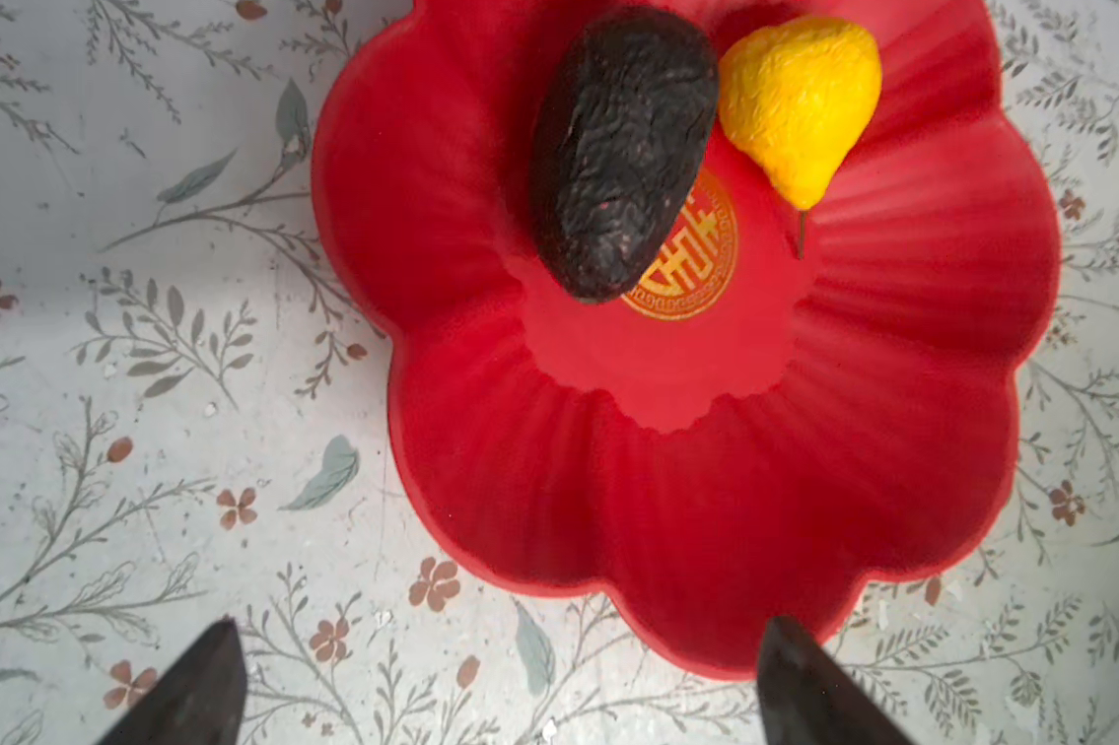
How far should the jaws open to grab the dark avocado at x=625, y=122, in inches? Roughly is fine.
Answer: 2
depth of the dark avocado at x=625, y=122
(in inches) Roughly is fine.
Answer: 8
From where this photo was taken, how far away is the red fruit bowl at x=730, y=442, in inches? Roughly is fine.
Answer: 10
